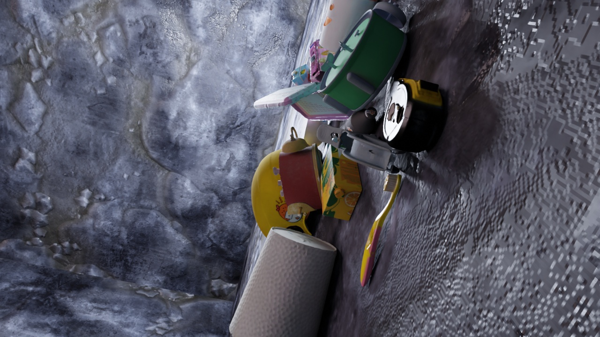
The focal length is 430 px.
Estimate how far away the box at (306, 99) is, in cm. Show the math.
Edges: (253, 103), (348, 117)
Actual size: about 17.4 cm
Size in pixels = sqrt((348 - 253)^2 + (117 - 103)^2) = 96 px
Depth = focal length * actual size / size in pixels = 430 * 17.4 / 96 = 77.9 cm
